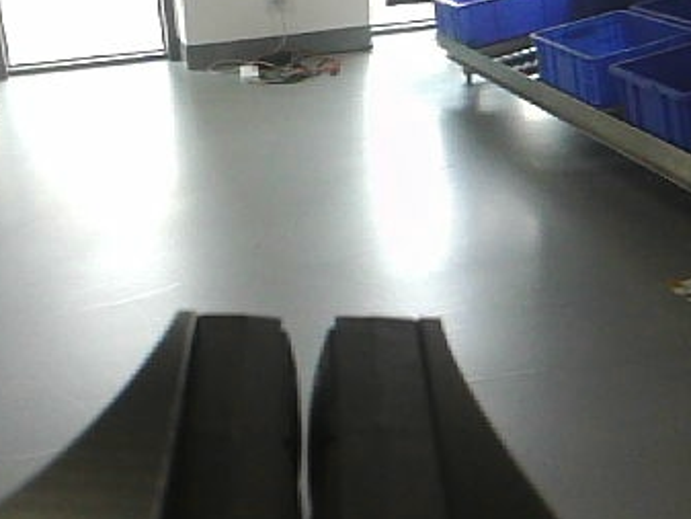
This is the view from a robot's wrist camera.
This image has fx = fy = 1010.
Camera-to-pixel (573, 345) range? Roughly is fine. 2.1 m
Depth reading at pixel (566, 280)? Roughly is fine. 2.3 m
Need depth of pixel (507, 306) from the camera. Roughly is fine. 2.2 m
Need the closer of pixel (324, 421) and pixel (343, 273) to the camera. pixel (324, 421)
Taking 1.3 m as the threshold, is pixel (29, 298) beyond it from the camera? yes
